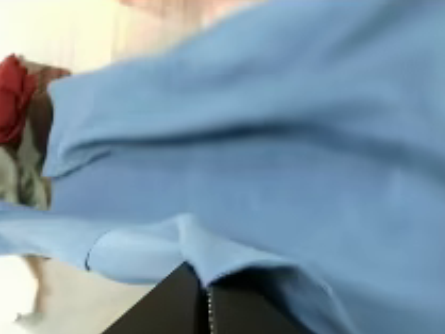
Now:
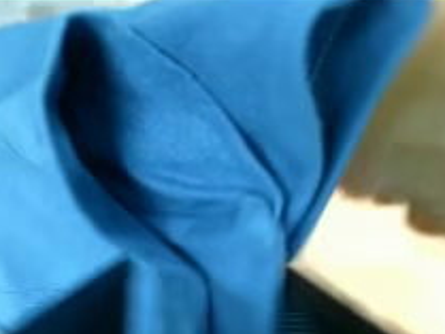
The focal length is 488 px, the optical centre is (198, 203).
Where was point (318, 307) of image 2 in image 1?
on the gripper
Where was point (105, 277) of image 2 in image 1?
on the gripper
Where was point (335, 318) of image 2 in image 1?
on the gripper
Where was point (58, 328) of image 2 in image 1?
on the gripper
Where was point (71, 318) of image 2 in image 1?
on the gripper
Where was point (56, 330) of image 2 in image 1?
on the gripper
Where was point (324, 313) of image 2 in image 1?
on the gripper
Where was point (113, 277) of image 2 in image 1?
on the gripper
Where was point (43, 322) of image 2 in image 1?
on the gripper
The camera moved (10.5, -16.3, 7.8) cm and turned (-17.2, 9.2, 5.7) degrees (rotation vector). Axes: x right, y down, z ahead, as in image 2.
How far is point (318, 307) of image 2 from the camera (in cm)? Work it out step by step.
Same point in image 1: it moves with the camera, so can't triangulate
Estimated depth ≈ 12.4 cm
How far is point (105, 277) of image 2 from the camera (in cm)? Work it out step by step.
Same point in image 1: it moves with the camera, so can't triangulate
Estimated depth ≈ 13.9 cm
